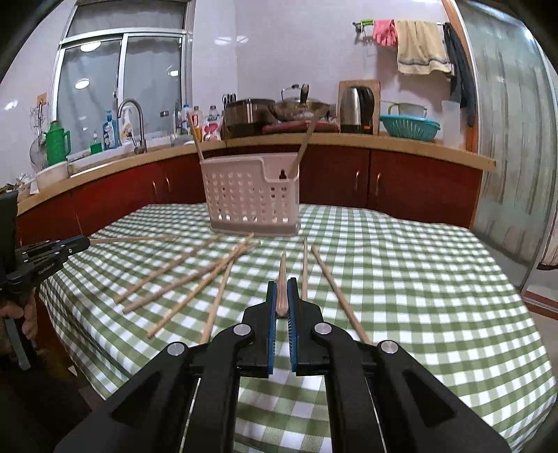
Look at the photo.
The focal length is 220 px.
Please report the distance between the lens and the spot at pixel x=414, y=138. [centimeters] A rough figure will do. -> around 72 cm
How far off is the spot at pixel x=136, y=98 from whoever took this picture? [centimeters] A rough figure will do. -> around 107 cm
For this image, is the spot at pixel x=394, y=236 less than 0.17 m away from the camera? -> no
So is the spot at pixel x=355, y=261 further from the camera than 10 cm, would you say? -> yes
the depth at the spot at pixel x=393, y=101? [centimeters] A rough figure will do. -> around 88 cm
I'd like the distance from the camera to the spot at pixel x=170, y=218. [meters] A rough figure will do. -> around 0.53 m
